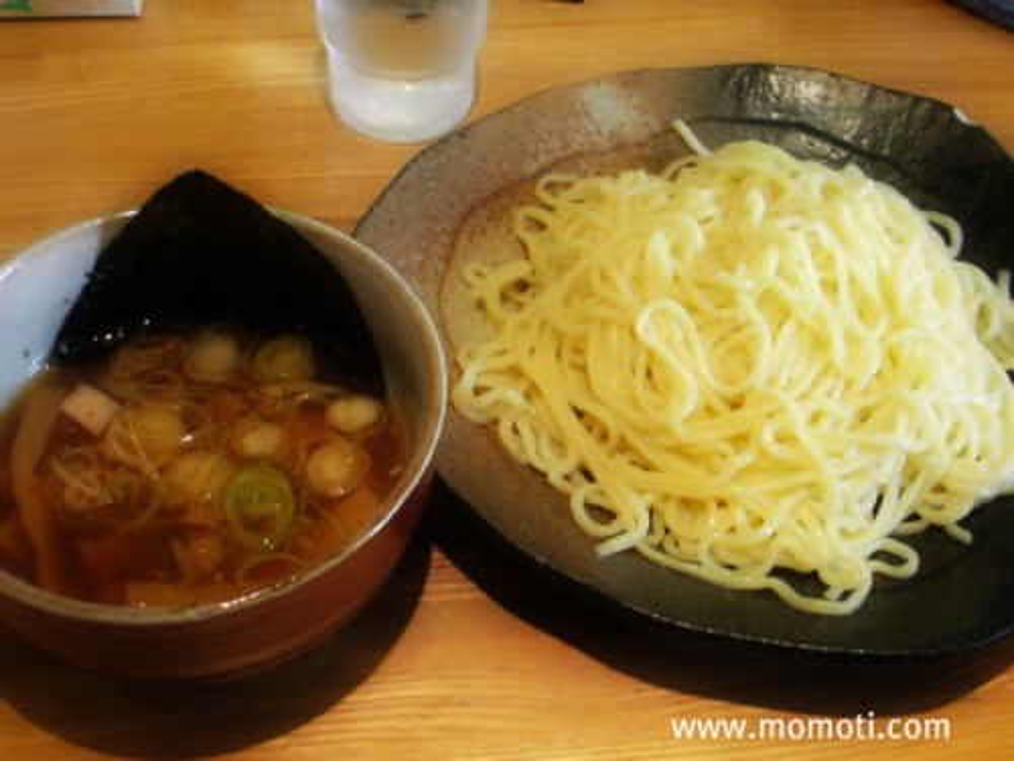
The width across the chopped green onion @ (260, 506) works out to 2 cm.
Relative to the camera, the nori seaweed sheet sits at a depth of 45 cm.
